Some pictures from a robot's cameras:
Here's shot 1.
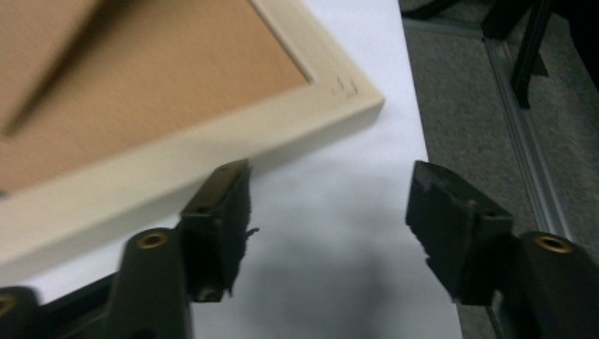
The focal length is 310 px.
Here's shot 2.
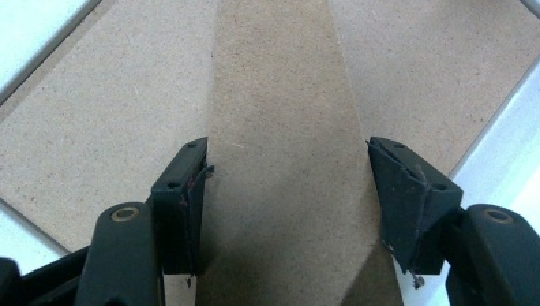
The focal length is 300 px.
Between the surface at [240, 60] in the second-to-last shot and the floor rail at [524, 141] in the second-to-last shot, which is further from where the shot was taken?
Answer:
the floor rail at [524, 141] in the second-to-last shot
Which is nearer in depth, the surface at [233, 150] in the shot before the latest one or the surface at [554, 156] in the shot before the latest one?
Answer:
the surface at [233, 150] in the shot before the latest one
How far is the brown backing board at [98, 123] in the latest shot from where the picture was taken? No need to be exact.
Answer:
150 mm
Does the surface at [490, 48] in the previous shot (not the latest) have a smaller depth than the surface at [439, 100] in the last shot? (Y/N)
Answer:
N
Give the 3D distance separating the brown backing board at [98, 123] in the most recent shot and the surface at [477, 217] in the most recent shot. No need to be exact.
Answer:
160 mm
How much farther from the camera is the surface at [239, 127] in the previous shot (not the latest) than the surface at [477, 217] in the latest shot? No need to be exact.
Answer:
68 mm
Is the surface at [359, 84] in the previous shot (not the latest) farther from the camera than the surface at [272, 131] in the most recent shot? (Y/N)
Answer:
Y
